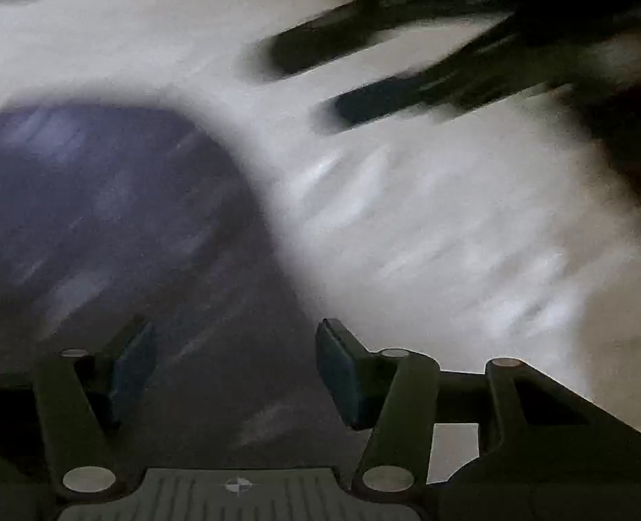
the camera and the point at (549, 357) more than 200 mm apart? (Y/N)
Y
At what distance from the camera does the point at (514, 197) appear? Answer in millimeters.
roughly 556 mm
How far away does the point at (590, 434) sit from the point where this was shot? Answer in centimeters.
roughly 7.1 cm
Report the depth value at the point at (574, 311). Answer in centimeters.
roughly 39.0 cm
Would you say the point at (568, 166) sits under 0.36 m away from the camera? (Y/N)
N
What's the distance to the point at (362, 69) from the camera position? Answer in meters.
roughly 0.849 m
